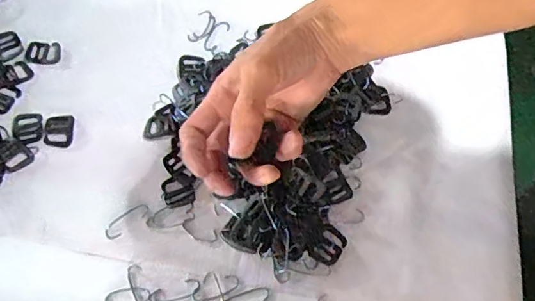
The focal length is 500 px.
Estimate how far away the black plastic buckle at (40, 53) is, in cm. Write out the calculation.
Edges: (25, 53), (61, 54)
Actual span ≈ 3.6 cm
Apparent span = √((61 − 25)² + (54 − 53)²) = 36 px
Depth = focal length × actual span ÷ apparent span = 500 × 3.6 ÷ 36 = 50.0 cm
